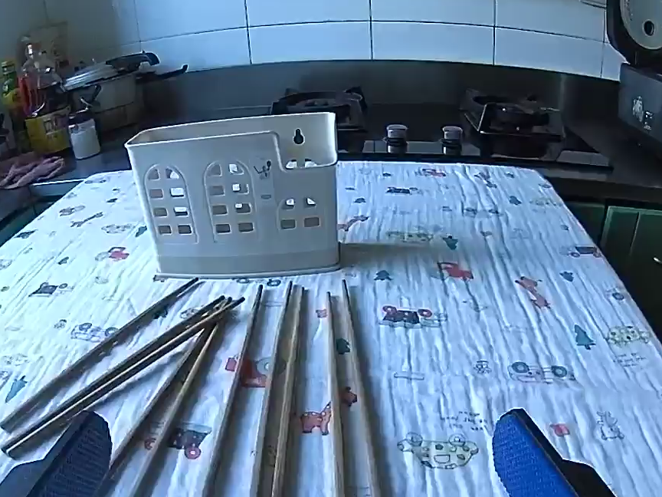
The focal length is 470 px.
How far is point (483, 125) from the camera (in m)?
0.890
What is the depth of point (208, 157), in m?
0.403
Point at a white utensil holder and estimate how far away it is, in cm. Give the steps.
Pixel: (241, 195)
Edges: (142, 204), (337, 191)
Apparent span = sqrt((337 - 142)^2 + (204 - 191)^2) = 195 px
Actual span: about 18.8 cm
Distance from the camera = focal length * actual span / apparent span = 470 * 18.8 / 195 = 45.3 cm
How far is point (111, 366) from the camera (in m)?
0.366
